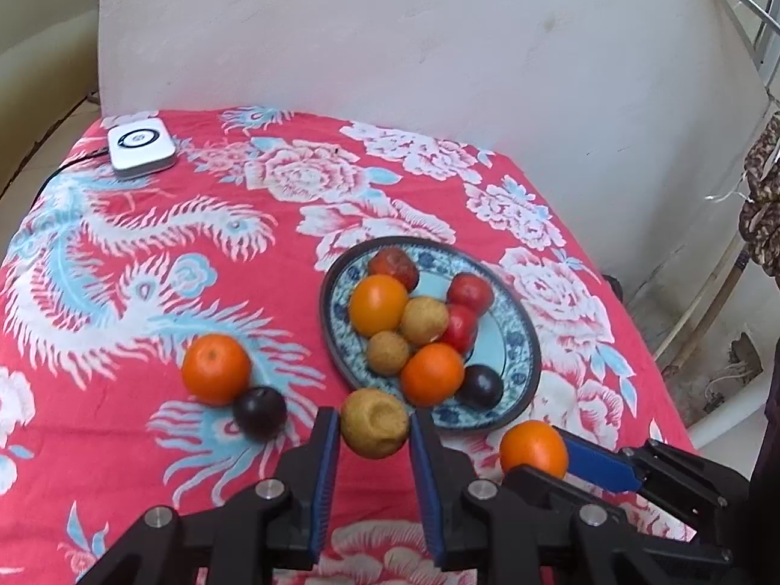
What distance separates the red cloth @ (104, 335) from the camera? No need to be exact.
17 centimeters
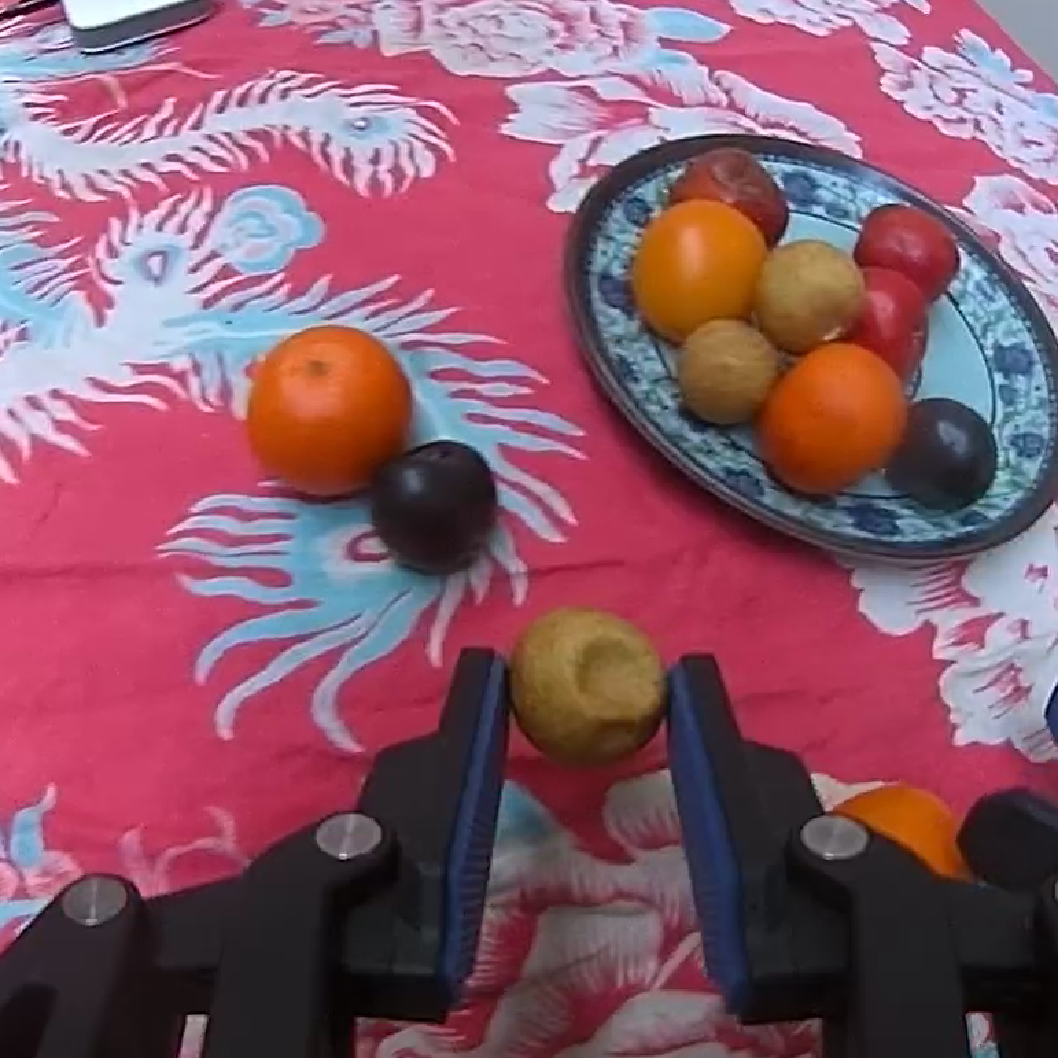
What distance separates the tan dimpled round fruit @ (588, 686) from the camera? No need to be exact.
11 centimeters
